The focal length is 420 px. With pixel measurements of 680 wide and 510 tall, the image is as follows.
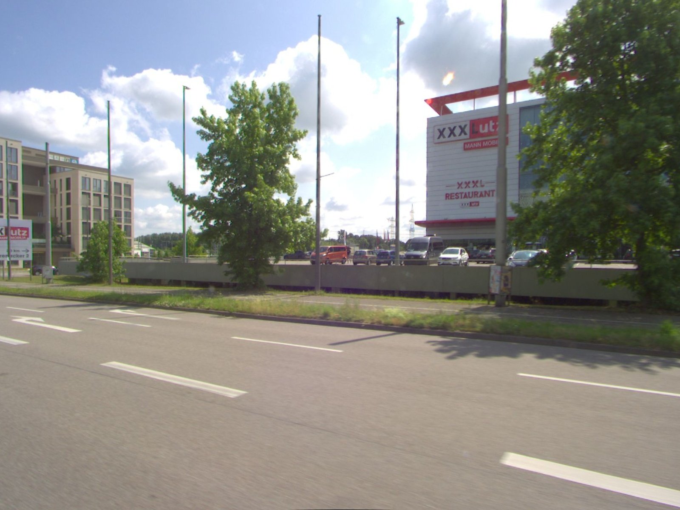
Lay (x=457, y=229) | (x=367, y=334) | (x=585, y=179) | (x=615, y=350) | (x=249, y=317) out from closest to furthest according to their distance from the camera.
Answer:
(x=615, y=350)
(x=367, y=334)
(x=249, y=317)
(x=585, y=179)
(x=457, y=229)

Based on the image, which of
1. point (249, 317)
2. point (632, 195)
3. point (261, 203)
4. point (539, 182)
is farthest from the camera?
point (261, 203)

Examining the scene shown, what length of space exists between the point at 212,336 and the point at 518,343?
6425 millimetres

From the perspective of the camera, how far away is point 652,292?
1231 centimetres

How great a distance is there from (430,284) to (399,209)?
4346 mm

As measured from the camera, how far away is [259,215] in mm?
19899

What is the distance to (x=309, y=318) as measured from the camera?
11514 millimetres

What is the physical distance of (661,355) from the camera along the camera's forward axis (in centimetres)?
726

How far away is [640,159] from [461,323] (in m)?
6.81

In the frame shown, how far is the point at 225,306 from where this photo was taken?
13.6 meters

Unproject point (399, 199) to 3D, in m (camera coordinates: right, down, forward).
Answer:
(3.20, -2.86, 22.68)

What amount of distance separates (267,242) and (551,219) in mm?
12795

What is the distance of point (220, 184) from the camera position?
2104 cm

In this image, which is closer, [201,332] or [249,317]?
[201,332]

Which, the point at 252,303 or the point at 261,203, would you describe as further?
the point at 261,203

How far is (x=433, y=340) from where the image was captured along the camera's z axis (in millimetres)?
8783

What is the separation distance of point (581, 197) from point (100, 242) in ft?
93.7

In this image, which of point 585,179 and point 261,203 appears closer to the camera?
point 585,179

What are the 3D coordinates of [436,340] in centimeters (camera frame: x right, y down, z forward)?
(202, 173, 876)

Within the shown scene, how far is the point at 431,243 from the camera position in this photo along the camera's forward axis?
116 feet

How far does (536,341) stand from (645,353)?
1763 millimetres

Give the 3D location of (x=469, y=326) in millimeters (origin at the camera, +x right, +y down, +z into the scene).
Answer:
(2926, 1546, 9411)

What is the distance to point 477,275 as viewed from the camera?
20059 millimetres
